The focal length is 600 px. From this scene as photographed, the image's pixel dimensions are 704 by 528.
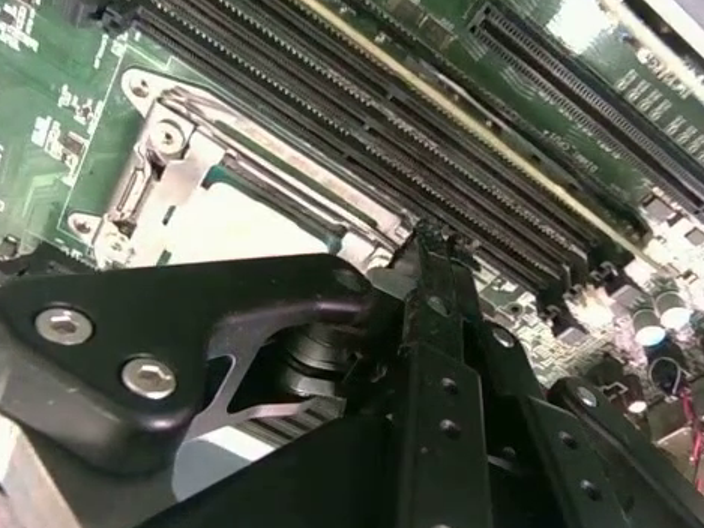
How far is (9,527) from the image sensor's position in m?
0.078

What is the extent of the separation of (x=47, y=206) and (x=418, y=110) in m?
0.121

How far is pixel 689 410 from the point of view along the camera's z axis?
0.169 metres

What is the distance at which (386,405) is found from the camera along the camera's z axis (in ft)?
0.300

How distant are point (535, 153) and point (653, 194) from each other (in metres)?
0.034

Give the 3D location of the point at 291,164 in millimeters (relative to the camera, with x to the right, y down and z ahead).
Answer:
(-16, -27, 166)

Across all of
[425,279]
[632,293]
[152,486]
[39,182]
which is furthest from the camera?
[39,182]

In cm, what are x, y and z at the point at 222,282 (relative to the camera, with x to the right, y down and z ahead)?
(-2.0, 0.3, 9.4)

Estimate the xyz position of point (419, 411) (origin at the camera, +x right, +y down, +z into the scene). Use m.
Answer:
(0.009, 0.020, 0.080)

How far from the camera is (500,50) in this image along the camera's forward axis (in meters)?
0.131

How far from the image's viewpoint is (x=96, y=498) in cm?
6.6

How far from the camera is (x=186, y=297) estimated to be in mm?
87

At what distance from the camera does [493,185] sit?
0.523 ft

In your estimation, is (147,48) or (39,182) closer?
(147,48)

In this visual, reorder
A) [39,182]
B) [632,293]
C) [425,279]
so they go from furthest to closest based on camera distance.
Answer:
[39,182]
[632,293]
[425,279]

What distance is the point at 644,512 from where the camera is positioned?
9.0cm

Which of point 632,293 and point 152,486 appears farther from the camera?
point 632,293

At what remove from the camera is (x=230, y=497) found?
0.212 ft

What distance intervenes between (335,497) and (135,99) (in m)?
0.129

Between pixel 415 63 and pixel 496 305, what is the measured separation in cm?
8.0

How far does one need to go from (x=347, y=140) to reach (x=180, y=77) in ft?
0.149

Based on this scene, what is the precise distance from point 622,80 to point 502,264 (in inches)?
2.31
